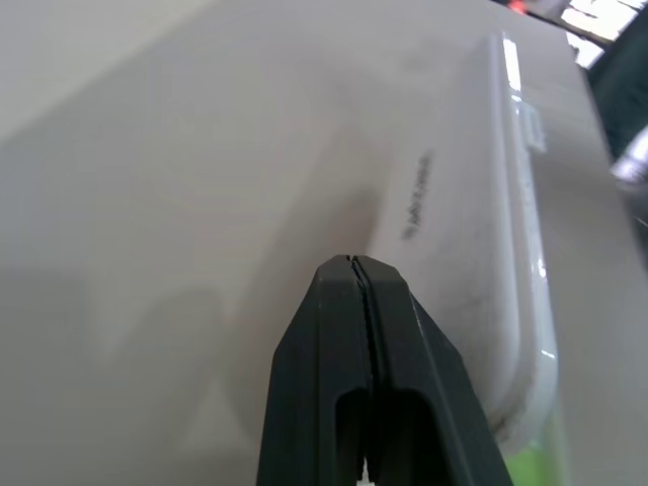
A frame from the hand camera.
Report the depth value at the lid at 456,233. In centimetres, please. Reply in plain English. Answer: Measured from the camera, the lid at 456,233 is 11.1 centimetres away.
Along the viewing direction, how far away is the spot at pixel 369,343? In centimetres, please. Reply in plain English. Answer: Along the camera's viewing axis, the spot at pixel 369,343 is 6.7 centimetres out.
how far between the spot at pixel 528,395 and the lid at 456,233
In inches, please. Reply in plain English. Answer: In the real scene, the spot at pixel 528,395 and the lid at 456,233 are separated by 1.9 inches, point to point.
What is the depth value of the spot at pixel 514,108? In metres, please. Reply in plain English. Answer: The spot at pixel 514,108 sits 0.131 metres from the camera.
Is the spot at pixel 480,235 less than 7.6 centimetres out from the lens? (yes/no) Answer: no
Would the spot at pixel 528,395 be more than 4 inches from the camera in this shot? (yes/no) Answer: no
